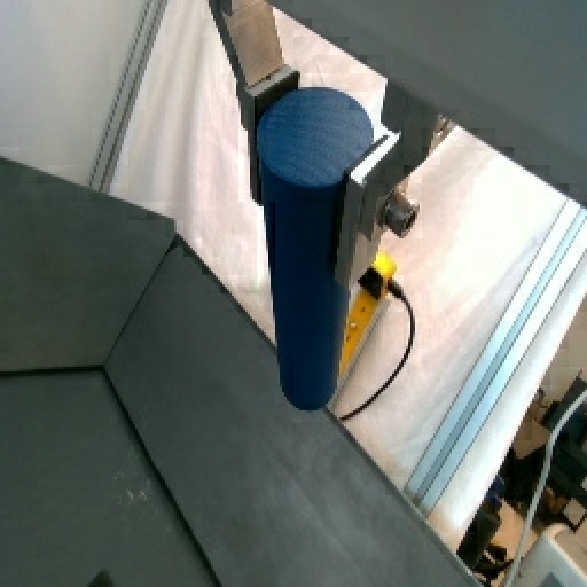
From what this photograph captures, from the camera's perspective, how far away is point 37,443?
401 mm

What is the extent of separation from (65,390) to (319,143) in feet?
1.600

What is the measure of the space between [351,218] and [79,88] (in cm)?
100.3

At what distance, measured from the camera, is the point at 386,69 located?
0.260 feet

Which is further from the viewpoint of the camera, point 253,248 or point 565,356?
point 565,356

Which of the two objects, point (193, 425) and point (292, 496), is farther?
point (193, 425)

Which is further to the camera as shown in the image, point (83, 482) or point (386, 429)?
point (386, 429)

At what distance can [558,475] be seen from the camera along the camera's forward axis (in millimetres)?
3165

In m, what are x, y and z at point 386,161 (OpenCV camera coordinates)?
(0.029, -0.029, 0.103)

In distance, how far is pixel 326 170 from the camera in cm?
11.5

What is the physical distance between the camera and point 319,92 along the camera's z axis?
13.4 centimetres

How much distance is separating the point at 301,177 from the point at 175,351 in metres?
0.472

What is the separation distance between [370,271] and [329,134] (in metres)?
0.388

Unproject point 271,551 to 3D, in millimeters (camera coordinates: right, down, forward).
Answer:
(-17, 218, 407)

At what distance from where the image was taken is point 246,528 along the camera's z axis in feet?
1.375

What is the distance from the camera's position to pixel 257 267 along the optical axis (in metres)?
0.659

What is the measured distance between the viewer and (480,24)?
61mm

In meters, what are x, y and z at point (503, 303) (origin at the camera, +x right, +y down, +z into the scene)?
(0.286, 0.008, 0.471)

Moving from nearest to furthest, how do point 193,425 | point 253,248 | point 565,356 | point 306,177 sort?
point 306,177
point 193,425
point 253,248
point 565,356

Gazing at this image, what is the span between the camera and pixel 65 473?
0.394 meters

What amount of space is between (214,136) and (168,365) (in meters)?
0.396

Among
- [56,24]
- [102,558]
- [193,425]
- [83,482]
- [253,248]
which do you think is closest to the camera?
[102,558]

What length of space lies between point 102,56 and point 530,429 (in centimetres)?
221.1
